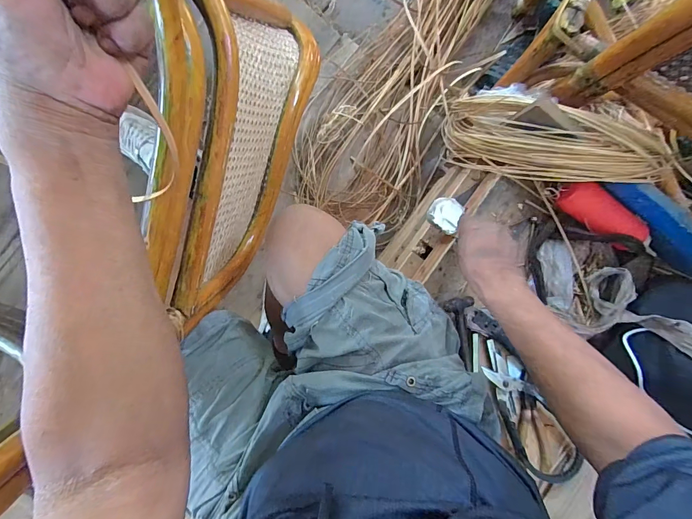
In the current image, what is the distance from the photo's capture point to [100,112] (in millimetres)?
207

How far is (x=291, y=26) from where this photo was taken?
2.025ft

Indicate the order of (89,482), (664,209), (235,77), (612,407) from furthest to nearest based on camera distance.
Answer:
(664,209) > (235,77) > (612,407) > (89,482)

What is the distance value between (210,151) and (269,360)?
11.08 inches

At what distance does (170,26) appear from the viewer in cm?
28.0

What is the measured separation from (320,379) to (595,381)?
0.894 ft

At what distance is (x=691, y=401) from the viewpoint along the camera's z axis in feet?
1.48

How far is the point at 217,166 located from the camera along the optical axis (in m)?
0.38

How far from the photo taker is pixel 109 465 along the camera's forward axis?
210mm

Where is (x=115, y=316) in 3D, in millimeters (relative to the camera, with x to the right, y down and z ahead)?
(-139, 35, 212)

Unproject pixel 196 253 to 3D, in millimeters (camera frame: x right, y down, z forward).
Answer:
(-172, -7, 403)

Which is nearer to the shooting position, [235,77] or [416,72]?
[235,77]

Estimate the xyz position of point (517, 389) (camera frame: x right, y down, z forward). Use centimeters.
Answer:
(27.1, 20.6, 56.3)

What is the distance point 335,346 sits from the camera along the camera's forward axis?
16.18 inches

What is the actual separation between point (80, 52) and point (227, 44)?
19.2cm

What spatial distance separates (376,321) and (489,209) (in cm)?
28.4

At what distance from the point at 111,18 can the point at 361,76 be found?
2.303ft

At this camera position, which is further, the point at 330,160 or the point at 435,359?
the point at 330,160

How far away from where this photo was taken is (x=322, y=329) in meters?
0.42

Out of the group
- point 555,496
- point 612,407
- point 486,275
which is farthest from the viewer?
point 555,496

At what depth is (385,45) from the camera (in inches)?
32.05

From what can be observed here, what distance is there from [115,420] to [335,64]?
2.648ft

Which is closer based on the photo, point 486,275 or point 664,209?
point 486,275
